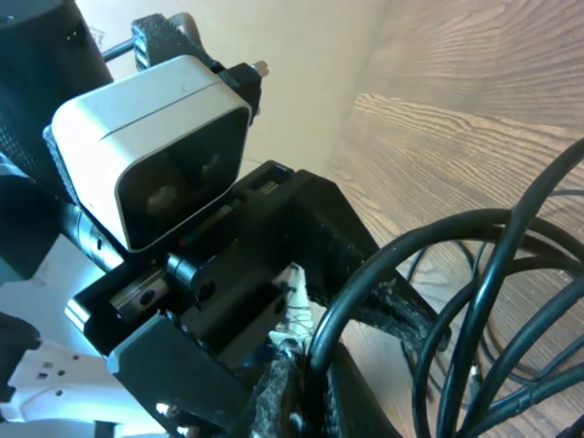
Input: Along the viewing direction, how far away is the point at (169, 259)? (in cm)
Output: Depth: 14.3 cm.
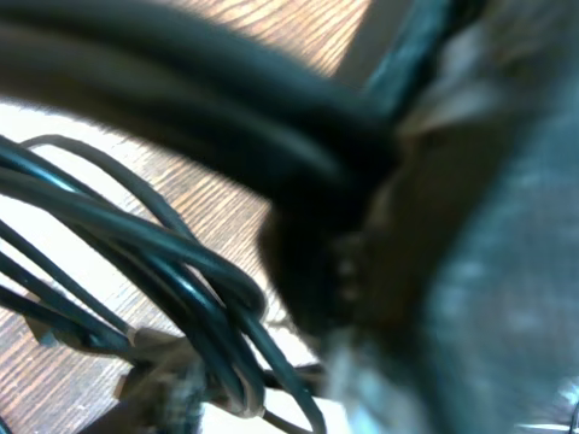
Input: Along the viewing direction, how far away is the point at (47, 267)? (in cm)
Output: Depth: 21.4 cm.
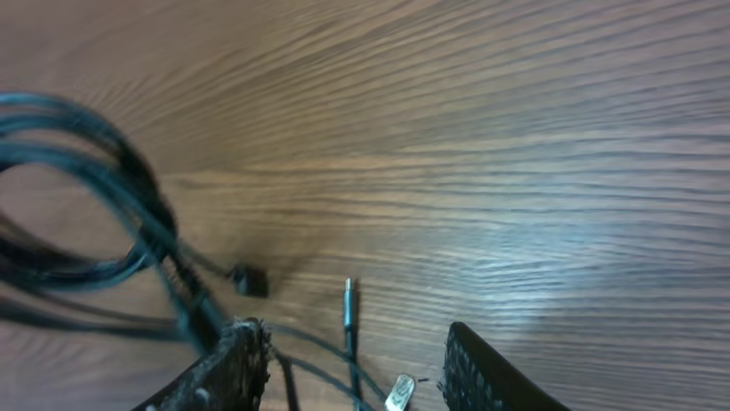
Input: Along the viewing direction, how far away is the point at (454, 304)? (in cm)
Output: Depth: 21.1 cm.
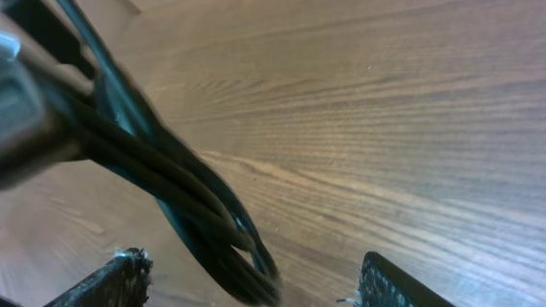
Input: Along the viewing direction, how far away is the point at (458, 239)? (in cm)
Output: Depth: 23.3 cm.
